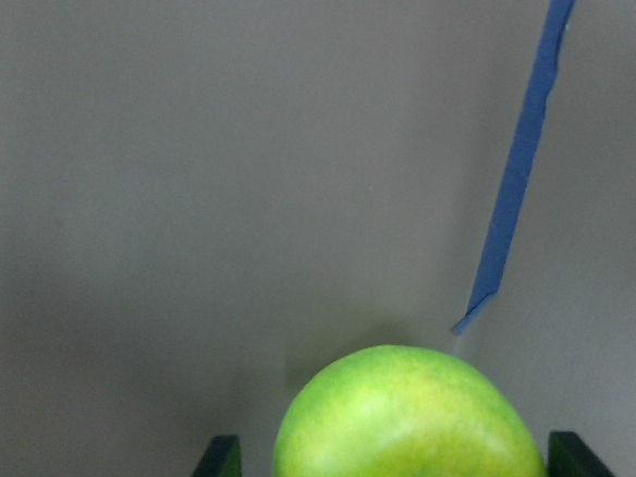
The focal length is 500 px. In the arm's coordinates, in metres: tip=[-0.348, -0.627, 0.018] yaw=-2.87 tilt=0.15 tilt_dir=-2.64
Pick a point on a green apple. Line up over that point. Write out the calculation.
Green apple: pixel (398, 435)
Where the gripper would land: (390, 444)
Offset right in the picture ≈ -0.003 m
Offset up in the picture ≈ 0.015 m
Picture right, in the arm's axes = (cos(yaw), sin(yaw)) = (cos(-2.87), sin(-2.87)) = (-0.963, -0.268)
Picture up, in the arm's axes = (-sin(yaw), cos(yaw)) = (0.268, -0.963)
Move = offset right × picture right + offset up × picture up = -0.003 × (-0.963, -0.268) + 0.015 × (0.268, -0.963) = (0.007, -0.014) m
Goal = tip + move = (-0.348, -0.627) + (0.007, -0.014) = (-0.341, -0.641) m
Distance to move = √(0.007² + (-0.014)²) = 0.016 m
Already lined up (within 0.02 m)? 0.016 < 0.02, so yes
